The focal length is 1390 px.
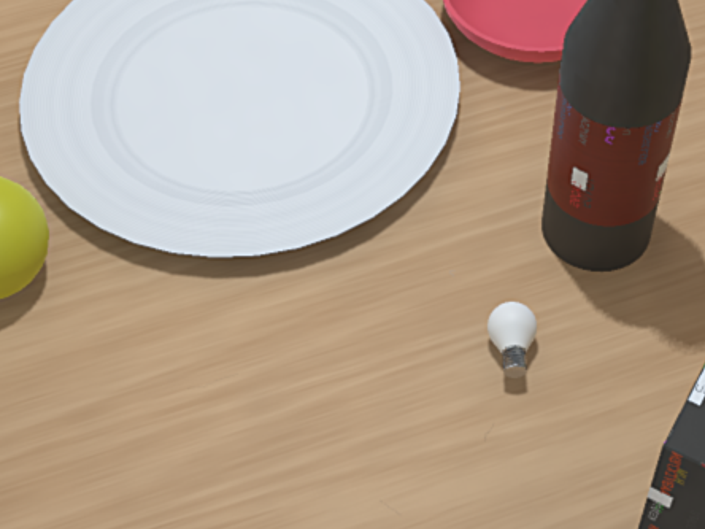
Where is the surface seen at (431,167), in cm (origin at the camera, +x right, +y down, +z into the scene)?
(4.4, -5.5, 78.4)

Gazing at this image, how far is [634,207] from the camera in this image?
0.696 meters

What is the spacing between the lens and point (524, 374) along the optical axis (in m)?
0.690

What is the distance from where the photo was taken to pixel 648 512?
1.728 feet

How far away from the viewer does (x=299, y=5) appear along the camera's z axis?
856mm

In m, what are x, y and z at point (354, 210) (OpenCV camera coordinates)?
(0.001, -0.029, 0.750)

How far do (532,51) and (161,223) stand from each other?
0.232 m

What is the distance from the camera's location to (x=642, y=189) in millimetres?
686

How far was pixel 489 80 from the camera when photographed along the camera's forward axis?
0.822 m

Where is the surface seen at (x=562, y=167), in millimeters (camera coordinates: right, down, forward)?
(105, -48, 690)

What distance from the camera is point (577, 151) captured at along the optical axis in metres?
0.671

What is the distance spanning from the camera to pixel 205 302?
0.734 metres

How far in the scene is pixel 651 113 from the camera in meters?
0.639
